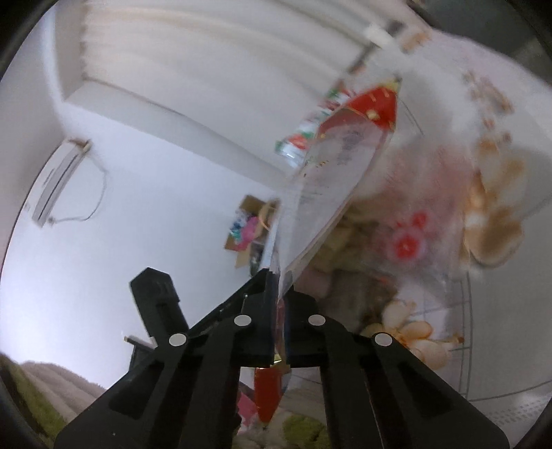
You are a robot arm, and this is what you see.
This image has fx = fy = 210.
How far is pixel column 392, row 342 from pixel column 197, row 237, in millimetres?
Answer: 1644 mm
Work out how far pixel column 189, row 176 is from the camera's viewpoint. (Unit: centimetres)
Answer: 141.6 cm
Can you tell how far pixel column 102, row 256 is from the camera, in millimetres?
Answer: 1176 mm
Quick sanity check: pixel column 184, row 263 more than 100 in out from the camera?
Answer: No
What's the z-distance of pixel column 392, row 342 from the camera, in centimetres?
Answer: 6.2 cm
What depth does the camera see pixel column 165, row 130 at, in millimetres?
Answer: 1193 mm
